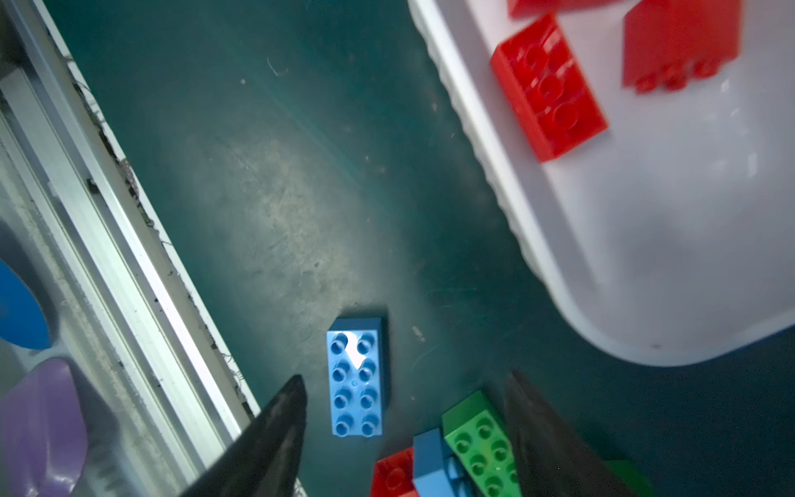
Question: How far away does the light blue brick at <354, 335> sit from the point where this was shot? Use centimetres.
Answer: 16.9 cm

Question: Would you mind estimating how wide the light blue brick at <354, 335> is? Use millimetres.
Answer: 32 mm

